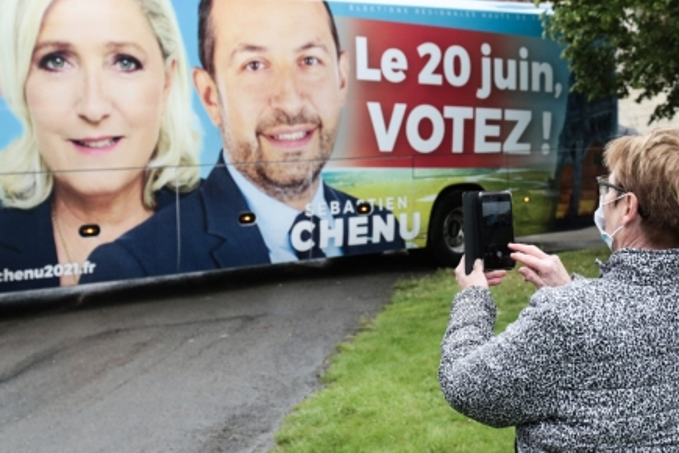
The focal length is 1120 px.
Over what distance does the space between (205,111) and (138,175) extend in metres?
1.10

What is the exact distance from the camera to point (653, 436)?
241 centimetres

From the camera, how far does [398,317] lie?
1065 centimetres

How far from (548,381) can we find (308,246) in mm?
11147

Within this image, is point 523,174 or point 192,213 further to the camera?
point 523,174

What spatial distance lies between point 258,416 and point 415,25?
7.97 meters

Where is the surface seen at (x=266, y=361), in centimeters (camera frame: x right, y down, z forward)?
(-59, 109, 912)

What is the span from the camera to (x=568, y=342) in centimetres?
238

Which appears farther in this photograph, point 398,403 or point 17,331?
point 17,331

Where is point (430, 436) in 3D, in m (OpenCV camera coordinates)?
(0.51, 1.19, 6.35)

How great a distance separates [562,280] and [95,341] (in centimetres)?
805

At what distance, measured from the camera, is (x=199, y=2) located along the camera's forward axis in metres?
12.5

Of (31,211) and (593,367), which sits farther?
(31,211)

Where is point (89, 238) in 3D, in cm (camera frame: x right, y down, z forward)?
(-261, 12, 1185)

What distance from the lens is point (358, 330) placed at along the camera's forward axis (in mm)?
10371

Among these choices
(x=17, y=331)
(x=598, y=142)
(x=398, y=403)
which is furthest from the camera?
(x=598, y=142)

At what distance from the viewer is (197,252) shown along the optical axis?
12.7 meters

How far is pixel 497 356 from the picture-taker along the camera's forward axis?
243cm

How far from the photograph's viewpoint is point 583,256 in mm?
14574

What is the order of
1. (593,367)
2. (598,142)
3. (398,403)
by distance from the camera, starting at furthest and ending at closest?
(598,142) → (398,403) → (593,367)

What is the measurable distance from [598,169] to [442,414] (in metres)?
9.86

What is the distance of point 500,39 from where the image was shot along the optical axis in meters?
15.0

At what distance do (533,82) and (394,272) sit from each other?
326 centimetres
